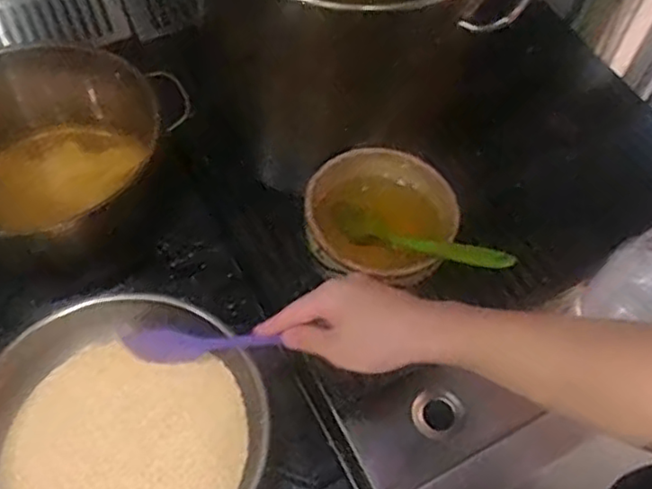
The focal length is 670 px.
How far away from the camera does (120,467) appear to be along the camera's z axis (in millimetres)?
595

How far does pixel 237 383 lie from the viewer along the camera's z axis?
64.4 cm

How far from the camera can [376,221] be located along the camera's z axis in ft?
2.361

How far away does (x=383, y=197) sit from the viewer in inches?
28.10

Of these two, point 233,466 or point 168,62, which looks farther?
point 168,62

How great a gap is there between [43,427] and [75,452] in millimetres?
42

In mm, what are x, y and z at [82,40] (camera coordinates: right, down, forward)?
(-300, -251, 820)

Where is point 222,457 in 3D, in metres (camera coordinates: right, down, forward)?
(-0.094, 0.194, 0.604)

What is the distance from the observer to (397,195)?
2.334ft

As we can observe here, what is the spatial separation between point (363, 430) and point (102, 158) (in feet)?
1.512

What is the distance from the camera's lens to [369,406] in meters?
0.805

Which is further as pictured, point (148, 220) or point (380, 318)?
point (148, 220)

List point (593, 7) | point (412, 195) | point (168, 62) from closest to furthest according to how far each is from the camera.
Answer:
1. point (412, 195)
2. point (168, 62)
3. point (593, 7)

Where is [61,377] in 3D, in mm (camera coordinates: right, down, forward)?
(-257, 130, 647)

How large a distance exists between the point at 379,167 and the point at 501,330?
0.867ft

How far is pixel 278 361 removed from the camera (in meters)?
0.678

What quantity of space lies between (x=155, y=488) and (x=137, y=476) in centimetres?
2.0

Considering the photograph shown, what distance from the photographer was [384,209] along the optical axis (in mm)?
717

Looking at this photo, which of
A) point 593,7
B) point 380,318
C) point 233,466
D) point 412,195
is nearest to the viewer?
point 380,318

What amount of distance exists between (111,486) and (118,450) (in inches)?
1.27

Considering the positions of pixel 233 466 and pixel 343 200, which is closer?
pixel 233 466

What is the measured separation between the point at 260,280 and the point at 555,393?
371 millimetres

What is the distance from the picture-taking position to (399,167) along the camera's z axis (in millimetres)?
703
